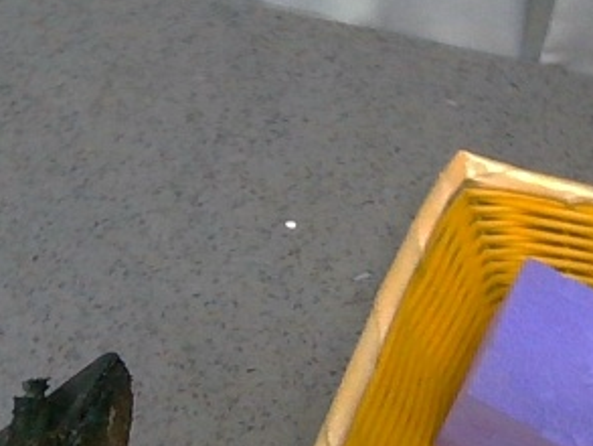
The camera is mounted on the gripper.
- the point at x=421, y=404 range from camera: 29.2 cm
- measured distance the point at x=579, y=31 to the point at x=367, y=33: 12.1 cm
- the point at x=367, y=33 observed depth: 46.6 cm
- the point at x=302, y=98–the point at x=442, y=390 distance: 19.4 cm
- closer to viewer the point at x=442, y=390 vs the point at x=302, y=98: the point at x=442, y=390
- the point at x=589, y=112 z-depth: 41.7 cm
